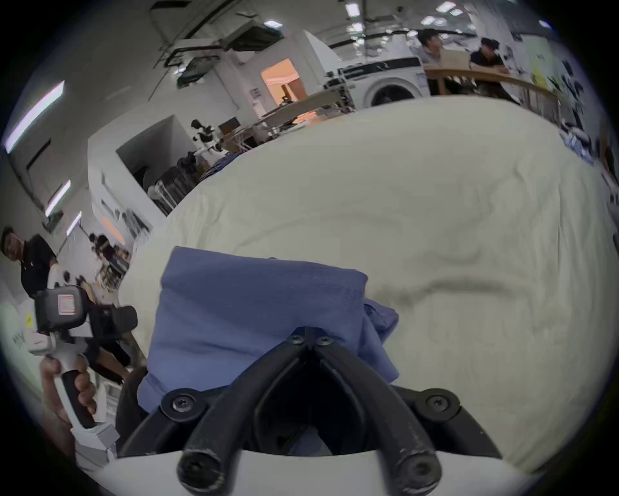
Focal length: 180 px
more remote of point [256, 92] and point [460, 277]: point [256, 92]
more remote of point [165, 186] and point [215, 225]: point [165, 186]
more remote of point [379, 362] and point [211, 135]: point [211, 135]
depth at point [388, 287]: 5.1 inches
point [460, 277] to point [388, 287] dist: 2.3 inches
